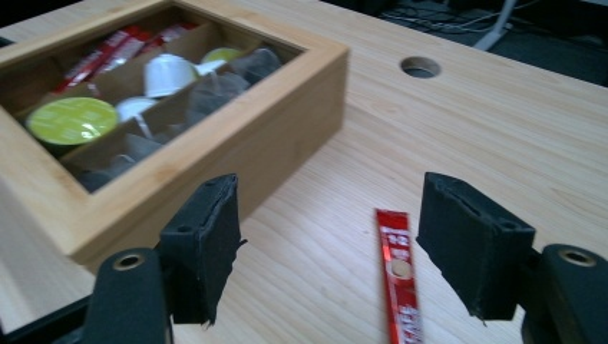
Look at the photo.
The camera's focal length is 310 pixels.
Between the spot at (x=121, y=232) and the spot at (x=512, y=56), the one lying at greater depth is the spot at (x=512, y=56).
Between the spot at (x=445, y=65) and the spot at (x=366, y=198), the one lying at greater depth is the spot at (x=445, y=65).
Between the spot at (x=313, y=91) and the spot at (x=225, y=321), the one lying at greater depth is the spot at (x=313, y=91).
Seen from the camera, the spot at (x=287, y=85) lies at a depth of 0.219 m.
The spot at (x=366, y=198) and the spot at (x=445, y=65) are 0.234 m apart.
